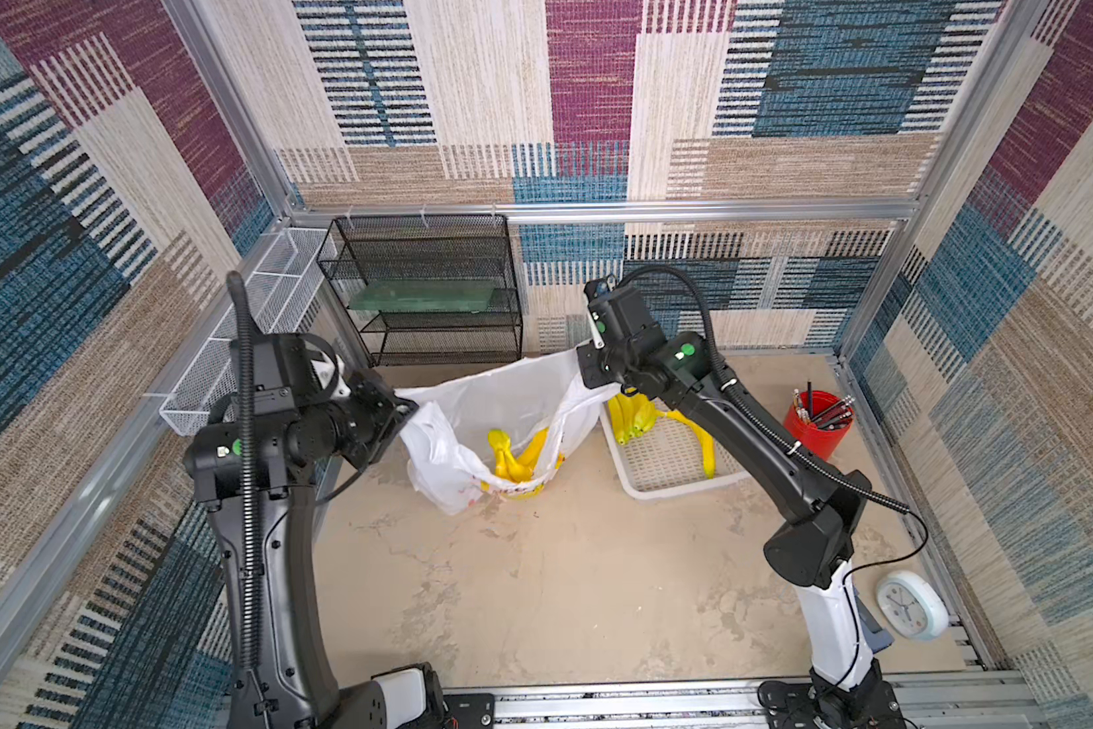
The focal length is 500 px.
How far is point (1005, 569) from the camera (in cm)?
81.3
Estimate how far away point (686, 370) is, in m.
0.56
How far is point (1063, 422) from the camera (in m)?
0.70
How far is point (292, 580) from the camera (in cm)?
38.7
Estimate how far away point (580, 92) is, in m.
0.81
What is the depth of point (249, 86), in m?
0.80
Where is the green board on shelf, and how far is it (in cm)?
(375, 295), 100.5 cm
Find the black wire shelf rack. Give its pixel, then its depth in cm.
(448, 283), 110.1 cm
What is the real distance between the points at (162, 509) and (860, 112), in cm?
122.1
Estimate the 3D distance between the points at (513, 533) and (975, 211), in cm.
98.2
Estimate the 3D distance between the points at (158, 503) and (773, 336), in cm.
122.1
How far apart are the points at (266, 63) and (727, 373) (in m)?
0.84
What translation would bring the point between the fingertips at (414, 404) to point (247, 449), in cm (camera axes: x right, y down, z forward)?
-3.9, 3.5, -26.4
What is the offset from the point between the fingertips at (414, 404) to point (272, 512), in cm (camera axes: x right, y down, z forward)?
-1.5, 8.2, -27.2
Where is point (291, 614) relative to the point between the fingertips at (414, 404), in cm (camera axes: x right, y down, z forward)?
0.1, 15.8, -27.5
